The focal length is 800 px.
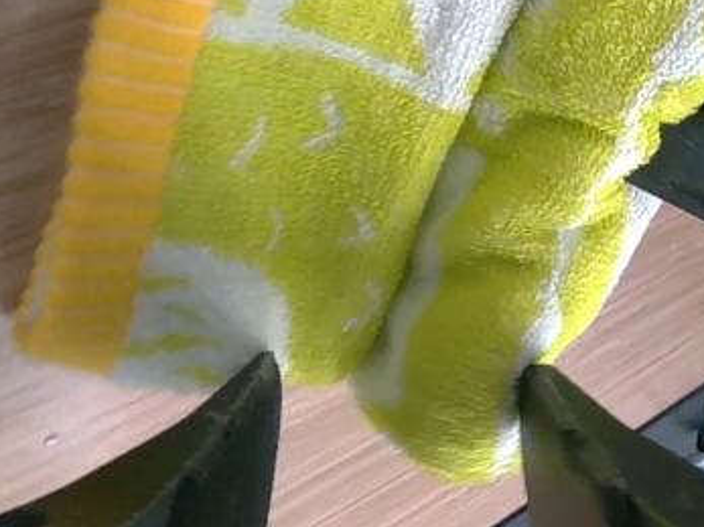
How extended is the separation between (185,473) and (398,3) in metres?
0.074

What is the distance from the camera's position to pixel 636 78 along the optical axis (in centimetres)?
11.9

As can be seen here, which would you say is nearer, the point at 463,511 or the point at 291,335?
the point at 291,335

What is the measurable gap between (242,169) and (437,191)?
3.6cm

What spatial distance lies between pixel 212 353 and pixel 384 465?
0.397 ft

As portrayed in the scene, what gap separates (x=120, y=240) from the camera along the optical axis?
0.414 ft

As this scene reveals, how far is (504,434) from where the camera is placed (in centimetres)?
14.9

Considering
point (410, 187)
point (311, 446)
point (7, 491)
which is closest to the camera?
point (410, 187)

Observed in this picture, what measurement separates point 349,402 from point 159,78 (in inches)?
4.75

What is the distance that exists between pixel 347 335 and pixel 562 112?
0.059m

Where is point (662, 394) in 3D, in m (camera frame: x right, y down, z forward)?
(0.156, 0.066, 0.386)

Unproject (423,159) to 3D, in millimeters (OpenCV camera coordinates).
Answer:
(12, -18, 134)

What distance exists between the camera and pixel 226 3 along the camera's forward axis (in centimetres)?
11.2

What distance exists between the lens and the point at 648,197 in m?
0.151

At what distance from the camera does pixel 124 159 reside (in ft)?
0.390

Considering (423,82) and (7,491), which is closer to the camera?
(423,82)

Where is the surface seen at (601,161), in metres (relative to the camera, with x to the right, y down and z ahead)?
(0.041, -0.017, 0.129)

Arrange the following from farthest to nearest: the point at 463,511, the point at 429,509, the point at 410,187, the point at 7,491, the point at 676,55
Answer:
the point at 463,511 → the point at 429,509 → the point at 7,491 → the point at 410,187 → the point at 676,55

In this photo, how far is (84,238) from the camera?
0.123m

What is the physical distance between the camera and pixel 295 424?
0.206 m

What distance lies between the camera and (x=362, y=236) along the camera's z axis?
0.140 metres

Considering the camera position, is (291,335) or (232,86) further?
(291,335)

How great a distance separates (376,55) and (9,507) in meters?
0.114
